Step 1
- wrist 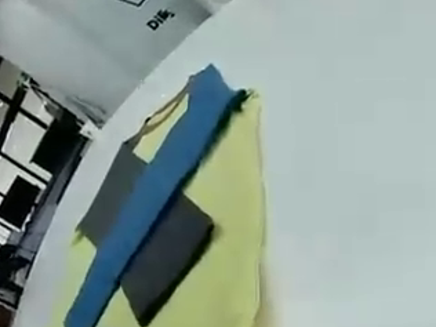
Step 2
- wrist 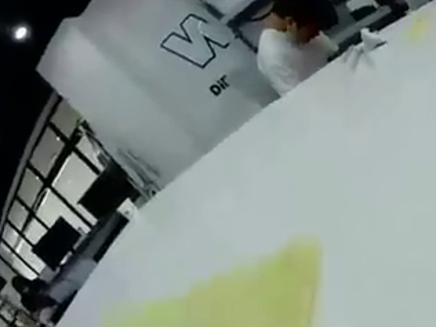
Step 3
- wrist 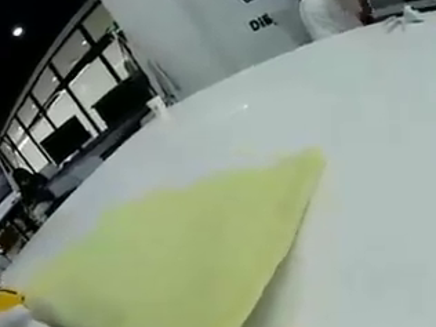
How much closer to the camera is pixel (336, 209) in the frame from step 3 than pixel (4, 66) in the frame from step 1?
111.2 inches.
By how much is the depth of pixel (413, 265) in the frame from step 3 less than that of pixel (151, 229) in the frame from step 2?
25.4 inches.
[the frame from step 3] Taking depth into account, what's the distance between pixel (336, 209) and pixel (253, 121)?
12.0 inches.
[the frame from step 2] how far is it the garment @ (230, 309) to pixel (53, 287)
120.5 inches.
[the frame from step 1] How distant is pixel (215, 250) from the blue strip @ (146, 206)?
5.0 inches.
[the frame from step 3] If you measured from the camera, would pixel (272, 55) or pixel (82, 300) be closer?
Pixel (82, 300).
